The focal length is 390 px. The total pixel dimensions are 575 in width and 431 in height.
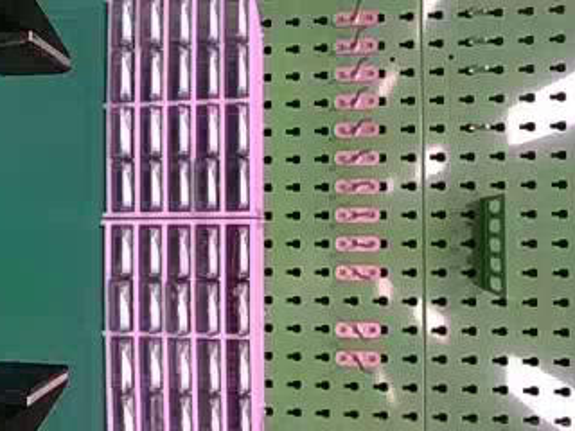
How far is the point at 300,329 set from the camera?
69.0cm

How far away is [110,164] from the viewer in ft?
1.79

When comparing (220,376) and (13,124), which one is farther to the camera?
(220,376)

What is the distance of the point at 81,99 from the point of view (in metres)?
0.49

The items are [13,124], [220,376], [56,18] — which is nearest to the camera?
[13,124]

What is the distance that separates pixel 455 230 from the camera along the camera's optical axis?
686 millimetres

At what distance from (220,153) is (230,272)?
16.8cm

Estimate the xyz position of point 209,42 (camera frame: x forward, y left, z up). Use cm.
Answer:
(54.5, 11.2, 24.7)

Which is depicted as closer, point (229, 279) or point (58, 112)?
point (58, 112)

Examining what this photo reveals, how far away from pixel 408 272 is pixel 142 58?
559 millimetres

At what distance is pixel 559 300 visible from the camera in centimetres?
69.4

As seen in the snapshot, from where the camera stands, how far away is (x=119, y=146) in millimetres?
544

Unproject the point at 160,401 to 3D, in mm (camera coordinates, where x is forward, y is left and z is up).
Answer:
(531, 179, -263)

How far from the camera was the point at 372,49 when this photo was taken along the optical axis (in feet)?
2.28

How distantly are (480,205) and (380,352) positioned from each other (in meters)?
0.30

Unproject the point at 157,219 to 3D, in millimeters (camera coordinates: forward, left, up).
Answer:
(543, 187, -7)

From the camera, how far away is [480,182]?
687mm

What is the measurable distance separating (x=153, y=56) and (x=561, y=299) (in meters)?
0.76

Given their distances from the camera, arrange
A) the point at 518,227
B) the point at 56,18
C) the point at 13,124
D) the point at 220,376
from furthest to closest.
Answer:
the point at 518,227
the point at 220,376
the point at 56,18
the point at 13,124

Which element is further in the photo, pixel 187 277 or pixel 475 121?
pixel 475 121

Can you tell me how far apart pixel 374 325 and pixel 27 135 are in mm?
586

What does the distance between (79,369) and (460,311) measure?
0.60 metres

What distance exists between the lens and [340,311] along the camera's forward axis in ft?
2.25
